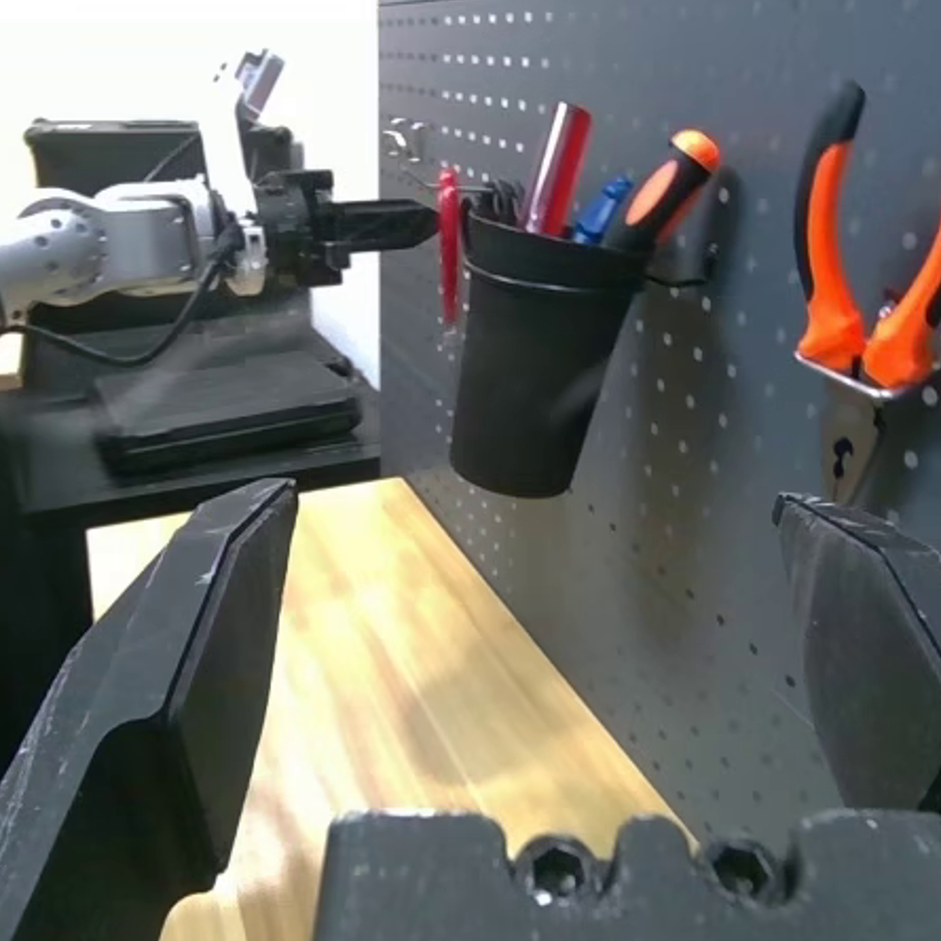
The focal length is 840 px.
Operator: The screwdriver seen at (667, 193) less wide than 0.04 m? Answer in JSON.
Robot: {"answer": true}
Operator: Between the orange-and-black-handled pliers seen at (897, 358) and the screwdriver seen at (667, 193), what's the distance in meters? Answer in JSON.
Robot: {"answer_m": 0.125}
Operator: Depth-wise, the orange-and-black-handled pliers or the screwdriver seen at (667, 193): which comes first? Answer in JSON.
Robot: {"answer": "orange-and-black-handled pliers"}
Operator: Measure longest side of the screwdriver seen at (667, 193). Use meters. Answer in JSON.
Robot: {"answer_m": 0.057}
